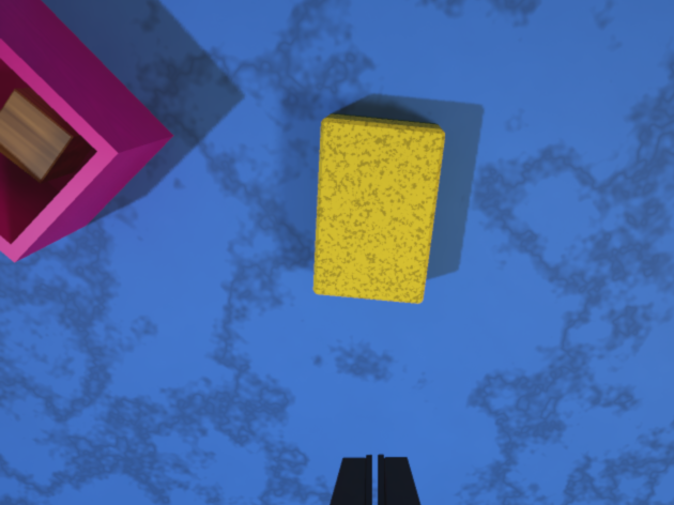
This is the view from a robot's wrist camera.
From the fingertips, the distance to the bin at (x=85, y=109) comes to 233mm.
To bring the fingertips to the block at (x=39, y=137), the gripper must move 175mm left, 45mm up and 203mm forward.
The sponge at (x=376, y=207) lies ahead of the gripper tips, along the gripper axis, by 200mm.
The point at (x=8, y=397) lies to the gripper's left.
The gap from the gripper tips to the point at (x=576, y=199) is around 262mm.
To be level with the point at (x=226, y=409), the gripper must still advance 238mm.
